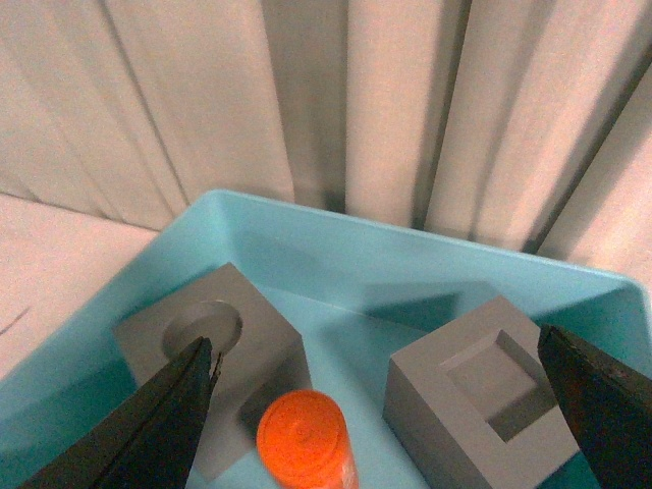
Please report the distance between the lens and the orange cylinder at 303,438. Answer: approx. 0.206 metres
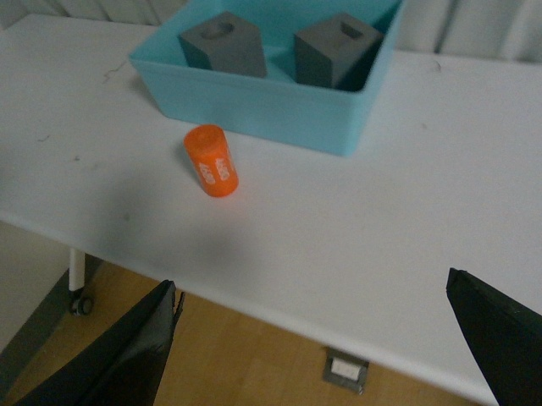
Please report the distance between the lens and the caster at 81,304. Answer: approx. 1.225 metres
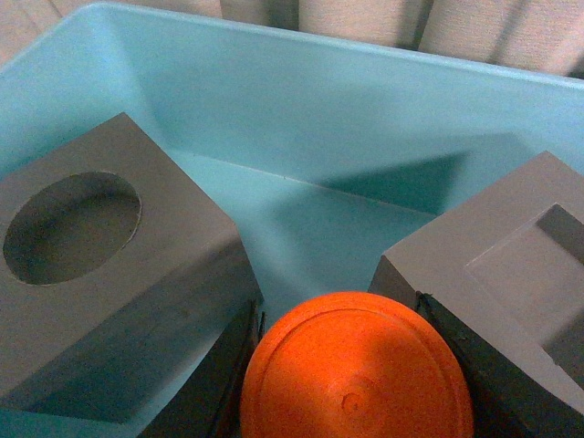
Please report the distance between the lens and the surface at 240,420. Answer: approx. 0.074 metres
